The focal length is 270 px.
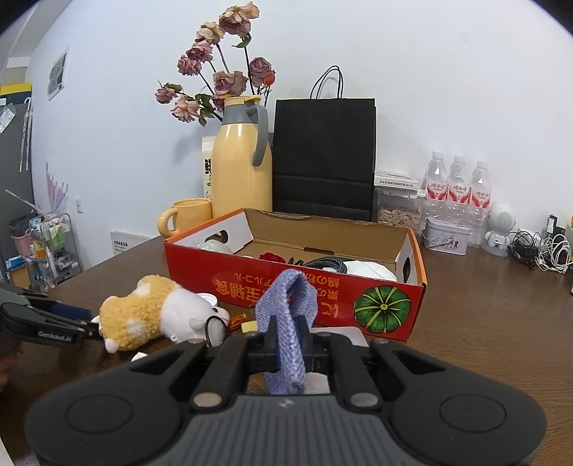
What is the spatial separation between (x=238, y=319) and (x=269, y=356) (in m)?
0.202

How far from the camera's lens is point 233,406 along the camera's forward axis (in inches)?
2.09

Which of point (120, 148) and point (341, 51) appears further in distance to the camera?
point (120, 148)

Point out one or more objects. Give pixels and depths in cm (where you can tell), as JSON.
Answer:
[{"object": "black paper bag", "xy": [324, 158], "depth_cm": 59.3}, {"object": "plush", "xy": [150, 312], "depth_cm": 23.5}, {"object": "red cardboard box", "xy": [222, 272], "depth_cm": 31.4}, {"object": "folded purple cloth", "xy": [287, 315]}]

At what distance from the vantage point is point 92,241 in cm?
129.6

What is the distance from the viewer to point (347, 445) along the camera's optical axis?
0.135 feet

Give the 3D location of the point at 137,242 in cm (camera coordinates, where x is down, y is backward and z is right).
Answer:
(-7.5, -110.0, -69.7)

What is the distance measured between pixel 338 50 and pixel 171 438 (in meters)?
0.821

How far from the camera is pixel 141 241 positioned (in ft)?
3.566

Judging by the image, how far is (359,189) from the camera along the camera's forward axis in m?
0.581

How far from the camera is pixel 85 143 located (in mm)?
1060

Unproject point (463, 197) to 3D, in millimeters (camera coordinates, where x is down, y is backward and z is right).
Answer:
(-152, -544, 437)

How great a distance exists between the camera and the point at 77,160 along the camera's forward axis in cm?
113.4

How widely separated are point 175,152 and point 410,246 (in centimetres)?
86.2

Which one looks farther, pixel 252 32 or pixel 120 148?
pixel 120 148

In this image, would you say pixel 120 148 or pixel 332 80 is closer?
pixel 332 80

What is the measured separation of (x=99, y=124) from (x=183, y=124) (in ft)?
2.117

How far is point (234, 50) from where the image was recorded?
0.654 meters
